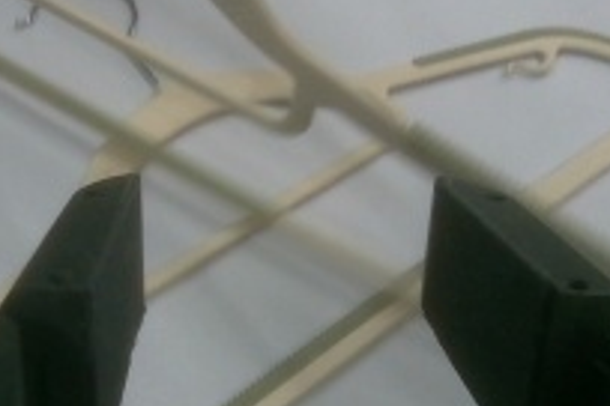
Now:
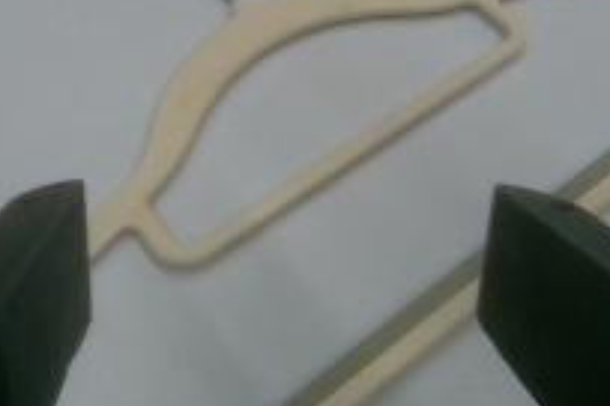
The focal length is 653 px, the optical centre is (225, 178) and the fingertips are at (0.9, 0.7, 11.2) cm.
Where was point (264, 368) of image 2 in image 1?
out of view
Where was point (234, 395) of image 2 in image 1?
out of view
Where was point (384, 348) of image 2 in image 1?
[267, 393]
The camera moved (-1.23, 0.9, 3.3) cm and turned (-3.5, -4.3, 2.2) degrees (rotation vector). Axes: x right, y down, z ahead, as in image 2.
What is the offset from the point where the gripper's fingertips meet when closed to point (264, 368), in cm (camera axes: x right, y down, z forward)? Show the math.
Same point in image 1: out of view, so can't triangulate
Depth by eye ≈ 17.6 cm
Right of the camera = (x - centre x) * depth / focal length = (264 - 225) * 17.6 / 653 = 1.1 cm
Down from the camera = (y - centre y) * depth / focal length = (368 - 178) * 17.6 / 653 = 5.1 cm
From the fingertips = (right, down, depth) - fingertips = (1.1, 5.1, 17.6) - (0.9, 0.7, 11.2) = (0.2, 4.4, 6.4) cm
If I closed now, would that point be between the fingertips? no
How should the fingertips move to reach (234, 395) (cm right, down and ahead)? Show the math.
Same point in image 1: out of view, so can't triangulate
Depth by eye ≈ 17.2 cm
Right of the camera = (x - centre x) * depth / focal length = (234 - 225) * 17.2 / 653 = 0.2 cm
Down from the camera = (y - centre y) * depth / focal length = (395 - 178) * 17.2 / 653 = 5.7 cm
From the fingertips = (right, down, depth) - fingertips = (0.2, 5.7, 17.2) - (0.9, 0.7, 11.2) = (-0.7, 5.0, 6.0) cm
If I closed now, would that point be between the fingertips? no
